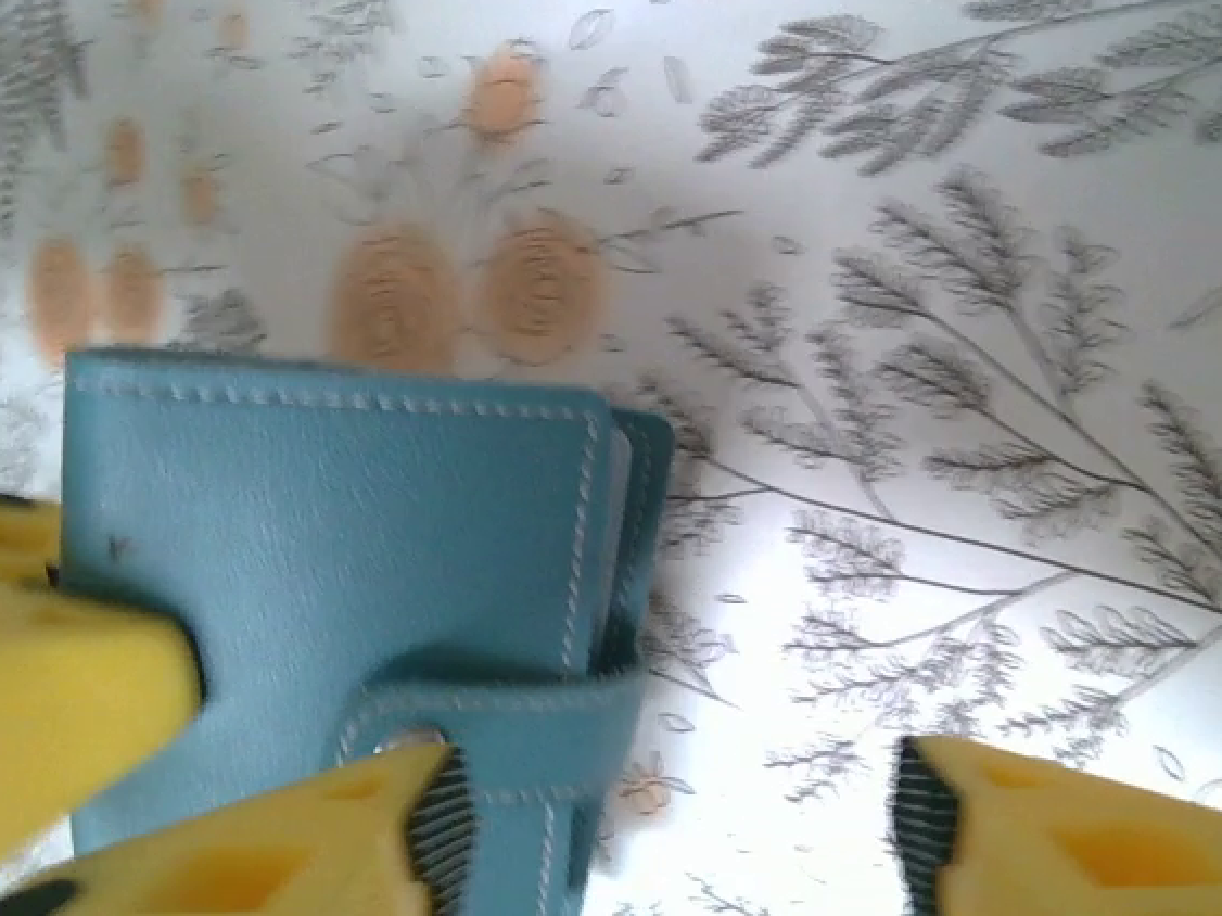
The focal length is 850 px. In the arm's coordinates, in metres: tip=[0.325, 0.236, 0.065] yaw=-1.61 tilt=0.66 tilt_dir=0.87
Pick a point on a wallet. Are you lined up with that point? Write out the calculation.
Wallet: at (393, 563)
Spot straight below the gripper: (848, 656)
Offset right in the image ≈ -0.043 m
Offset up in the image ≈ 0.021 m
Image right, in the arm's axes = (cos(yaw), sin(yaw)) = (cos(-1.61), sin(-1.61)) = (-0.039, -0.999)
Image up, in the arm's axes = (-sin(yaw), cos(yaw)) = (0.999, -0.039)
Move = offset right * image right + offset up * image up = -0.043 * (-0.039, -0.999) + 0.021 * (0.999, -0.039) = (0.023, 0.042) m
Target = tip + move = (0.325, 0.236) + (0.023, 0.042) = (0.348, 0.278) m
Length of the move = sqrt(0.023^2 + 0.042^2) = 0.048 m
Lined up (within 0.02 m)? 0.048 >= 0.02, so no
